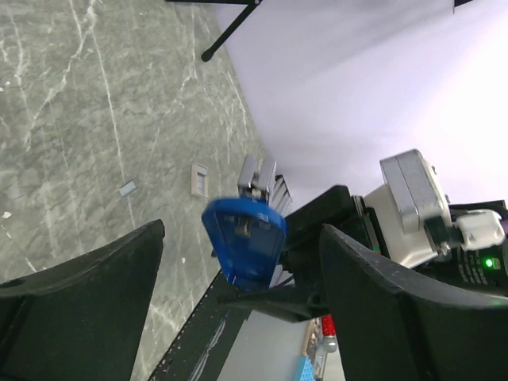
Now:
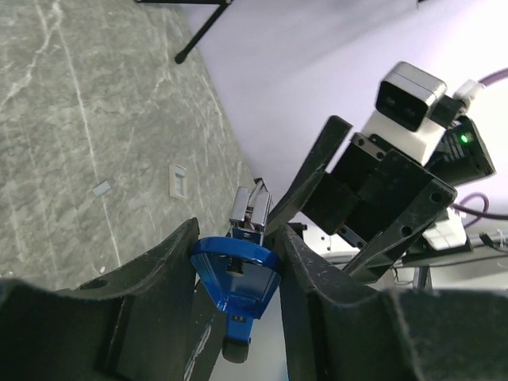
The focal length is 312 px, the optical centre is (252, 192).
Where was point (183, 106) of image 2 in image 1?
[208, 105]
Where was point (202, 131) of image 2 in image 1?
[225, 129]
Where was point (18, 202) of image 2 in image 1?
[52, 202]
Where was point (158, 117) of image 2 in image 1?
[183, 117]
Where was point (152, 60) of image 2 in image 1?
[179, 59]
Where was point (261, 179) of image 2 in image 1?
[281, 176]
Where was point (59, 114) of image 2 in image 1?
[91, 117]
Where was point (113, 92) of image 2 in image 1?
[141, 93]
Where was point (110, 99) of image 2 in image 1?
[138, 100]
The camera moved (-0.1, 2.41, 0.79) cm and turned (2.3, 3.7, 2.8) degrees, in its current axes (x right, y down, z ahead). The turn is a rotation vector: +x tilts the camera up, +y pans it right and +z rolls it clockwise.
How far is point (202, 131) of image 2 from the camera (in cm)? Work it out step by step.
In image 1: (225, 129)
Lens distortion: small
With the camera's turn undone = (225, 129) rotated by (-2.3, -3.7, -2.8) degrees = (202, 143)
Disparity in y = 143 - 131 = 12 px
Pixels from centre = 143 - 192 = -49 px
Depth = (focal length * move down - pixels from centre * move ahead) / disparity = (312 * 2.41 - (-49) * 0.79) / 12 = (751.92 - (-38.71)) / 12 = 790.63 / 12 = 65.9 cm
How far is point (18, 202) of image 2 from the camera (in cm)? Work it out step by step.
In image 1: (52, 202)
Lens distortion: small
With the camera's turn undone = (52, 202) rotated by (-2.3, -3.7, -2.8) degrees = (23, 226)
Disparity in y = 226 - 202 = 24 px
Pixels from centre = 226 - 192 = 34 px
Depth = (focal length * move down - pixels from centre * move ahead) / disparity = (312 * 2.41 - 34 * 0.79) / 24 = (751.92 - 26.86) / 24 = 725.06 / 24 = 30.2 cm
